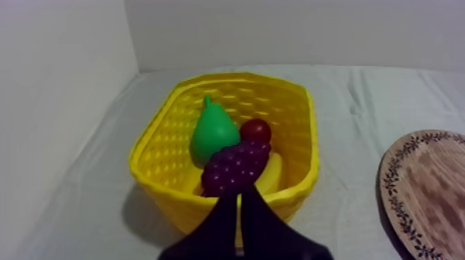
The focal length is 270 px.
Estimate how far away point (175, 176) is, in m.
0.334
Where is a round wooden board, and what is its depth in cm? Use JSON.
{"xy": [432, 194], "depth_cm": 27.9}
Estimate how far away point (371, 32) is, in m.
0.535
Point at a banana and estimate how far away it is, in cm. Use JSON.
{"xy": [275, 173], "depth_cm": 32.7}
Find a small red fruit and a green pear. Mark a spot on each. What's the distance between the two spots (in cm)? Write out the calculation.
Small red fruit: at (254, 129), depth ~ 37.6 cm
Green pear: at (213, 135), depth ~ 35.4 cm
Gap in the image plane ~ 5.7 cm
Depth gap = 37.6 - 35.4 = 2.2 cm
Straight-line distance = sqrt(gap in the image plane**2 + depth gap**2) = sqrt(5.7**2 + 2.2**2) = 6.1 cm
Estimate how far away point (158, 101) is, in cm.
54.4
